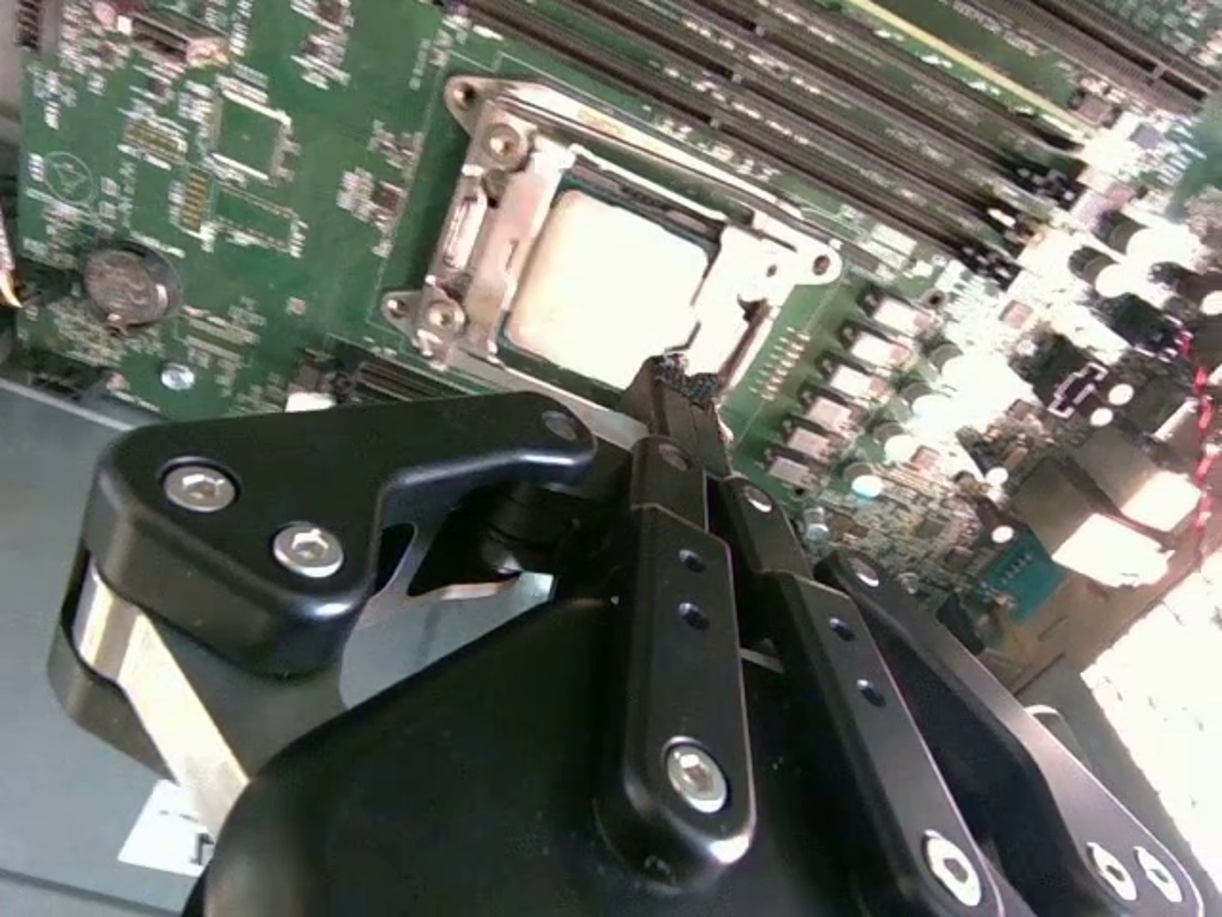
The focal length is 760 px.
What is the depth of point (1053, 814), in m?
0.08
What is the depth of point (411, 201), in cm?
18.5
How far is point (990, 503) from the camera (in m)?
0.23
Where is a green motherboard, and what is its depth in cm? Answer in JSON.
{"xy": [251, 172], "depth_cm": 18.3}
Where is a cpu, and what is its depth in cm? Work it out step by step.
Pixel: (602, 287)
Edge pixels: (531, 259), (689, 332)
Apparent size = sqrt((689 - 531)^2 + (332 - 259)^2) = 174 px
Actual size ≈ 4.3 cm
Depth = focal length * actual size / apparent size = 760 * 4.3 / 174 = 18.8 cm
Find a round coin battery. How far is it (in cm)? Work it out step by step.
Pixel: (126, 285)
Edge pixels: (86, 295), (175, 275)
Apparent size = sqrt((175 - 86)^2 + (295 - 275)^2) = 91 px
Actual size ≈ 2.4 cm
Depth = focal length * actual size / apparent size = 760 * 2.4 / 91 = 20.0 cm
